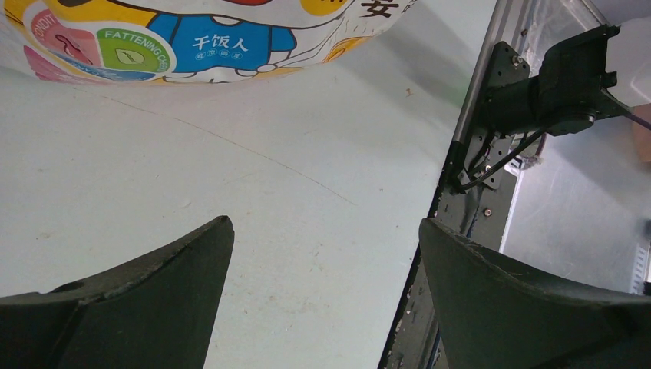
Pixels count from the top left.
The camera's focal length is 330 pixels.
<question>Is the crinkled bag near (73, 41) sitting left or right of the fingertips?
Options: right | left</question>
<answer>left</answer>
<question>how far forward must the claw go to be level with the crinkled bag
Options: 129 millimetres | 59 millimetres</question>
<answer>59 millimetres</answer>
